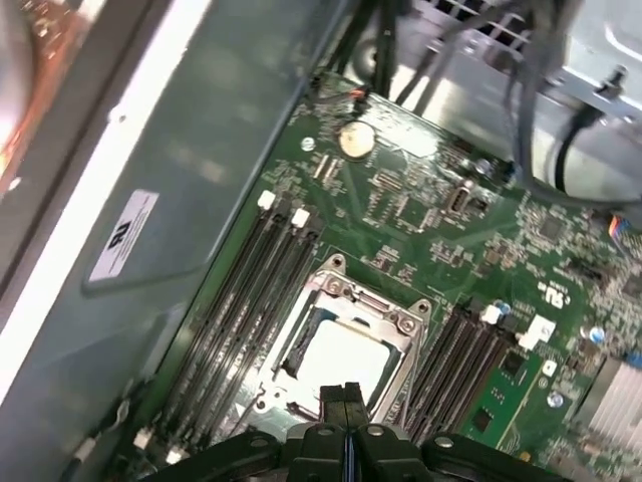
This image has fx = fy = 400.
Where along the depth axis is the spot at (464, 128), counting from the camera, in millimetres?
241
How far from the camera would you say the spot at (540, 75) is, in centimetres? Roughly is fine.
16
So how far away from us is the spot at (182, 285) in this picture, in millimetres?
199
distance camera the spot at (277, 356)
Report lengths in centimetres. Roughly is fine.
23
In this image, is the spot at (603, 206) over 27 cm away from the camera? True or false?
False
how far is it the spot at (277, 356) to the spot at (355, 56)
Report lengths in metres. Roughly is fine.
0.19
